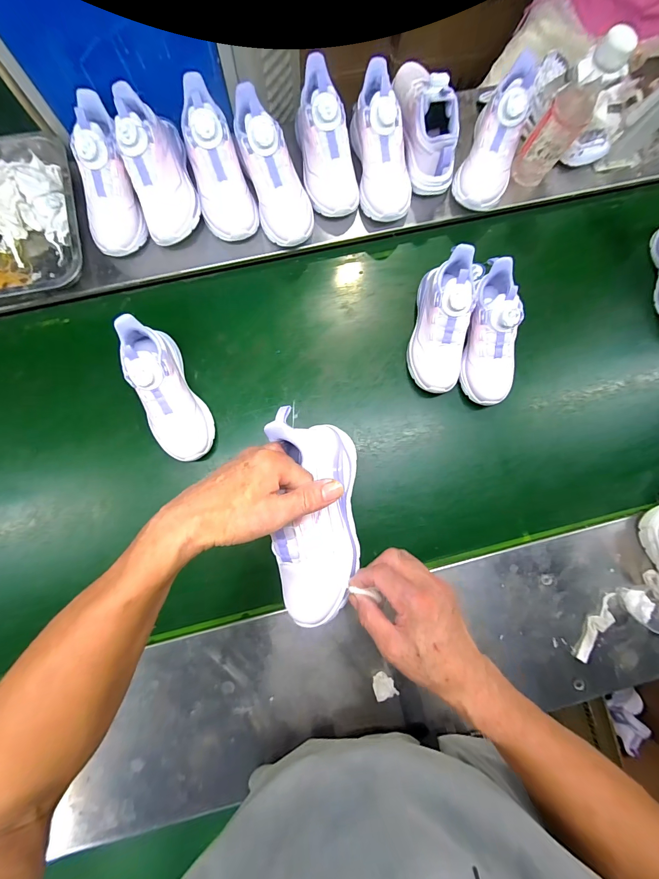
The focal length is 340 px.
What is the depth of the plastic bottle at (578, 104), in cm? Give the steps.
Opposite edges: (628, 25), (513, 181)
Physical size across the view: about 29.3 cm
Size in the image = sqrt((628 - 513)^2 + (181 - 25)^2) = 194 px
Distance from the camera = focal length * physical size / size in the image = 340 * 29.3 / 194 = 51.4 cm
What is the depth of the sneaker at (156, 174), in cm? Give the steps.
Opposite edges: (125, 81), (183, 240)
Physical size across the view: about 25.7 cm
Size in the image = sqrt((183 - 125)^2 + (240 - 81)^2) = 169 px
Distance from the camera = focal length * physical size / size in the image = 340 * 25.7 / 169 = 51.7 cm
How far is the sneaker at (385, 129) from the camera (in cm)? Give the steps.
Opposite edges: (370, 59), (393, 221)
Physical size across the view: about 26.3 cm
Size in the image = sqrt((393 - 370)^2 + (221 - 59)^2) = 164 px
Distance from the camera = focal length * physical size / size in the image = 340 * 26.3 / 164 = 54.5 cm
